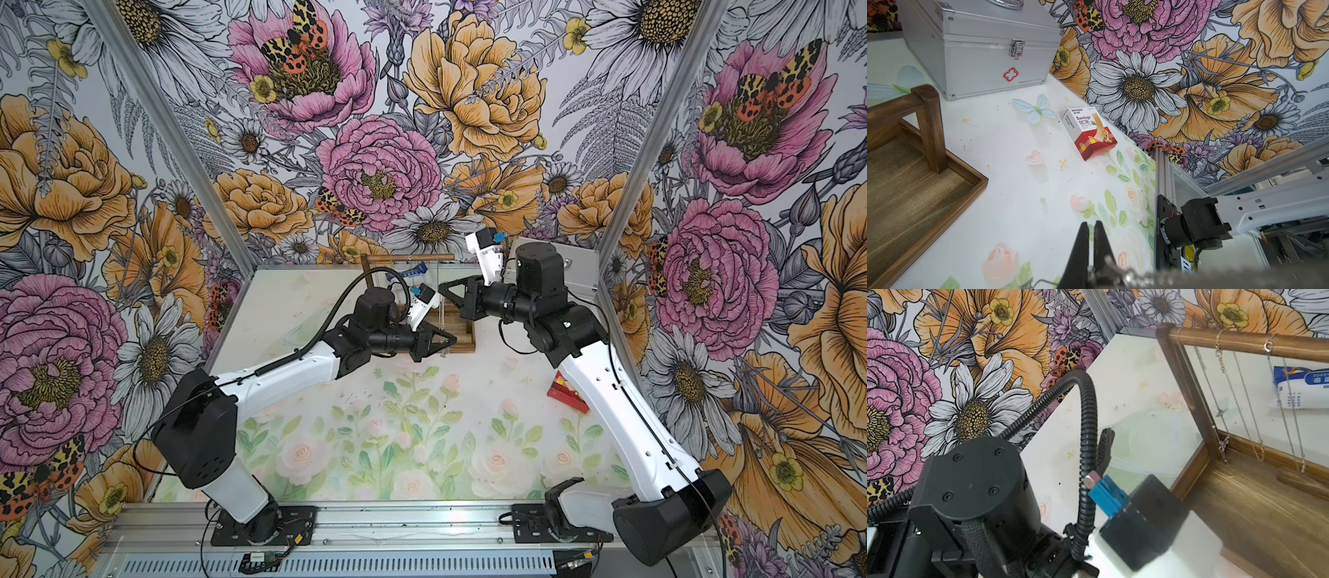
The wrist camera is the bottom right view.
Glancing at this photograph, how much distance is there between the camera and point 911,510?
0.603ft

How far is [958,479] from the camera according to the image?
0.191 m

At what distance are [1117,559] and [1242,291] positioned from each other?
56.9cm

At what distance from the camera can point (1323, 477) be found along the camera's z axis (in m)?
0.429

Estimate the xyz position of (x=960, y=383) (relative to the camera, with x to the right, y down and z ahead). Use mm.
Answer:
(-321, -108, 706)

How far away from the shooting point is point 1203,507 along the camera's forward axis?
0.503 metres

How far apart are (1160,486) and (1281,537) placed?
0.346 metres

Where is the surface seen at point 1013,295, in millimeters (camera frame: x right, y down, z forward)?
(-203, -306, 725)

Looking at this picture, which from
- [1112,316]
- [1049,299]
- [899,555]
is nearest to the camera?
[899,555]

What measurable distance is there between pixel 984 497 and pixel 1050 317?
0.699m

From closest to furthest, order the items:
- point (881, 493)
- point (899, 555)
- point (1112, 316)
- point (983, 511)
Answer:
point (983, 511)
point (899, 555)
point (881, 493)
point (1112, 316)

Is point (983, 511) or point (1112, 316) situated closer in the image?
point (983, 511)

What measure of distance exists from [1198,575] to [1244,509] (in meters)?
0.358

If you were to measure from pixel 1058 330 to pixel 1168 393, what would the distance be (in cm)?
34.7

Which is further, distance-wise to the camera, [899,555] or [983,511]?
[899,555]

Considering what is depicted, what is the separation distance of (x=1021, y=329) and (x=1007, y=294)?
0.083 m

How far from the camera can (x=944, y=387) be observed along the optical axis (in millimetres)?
687

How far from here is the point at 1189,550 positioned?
0.510 feet

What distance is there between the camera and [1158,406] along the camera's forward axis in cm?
66.0

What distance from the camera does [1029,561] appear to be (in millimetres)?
226

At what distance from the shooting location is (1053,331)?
2.699ft

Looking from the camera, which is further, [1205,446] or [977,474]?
[1205,446]

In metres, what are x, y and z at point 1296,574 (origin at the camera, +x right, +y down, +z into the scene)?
(0.229, 0.151, 0.409)
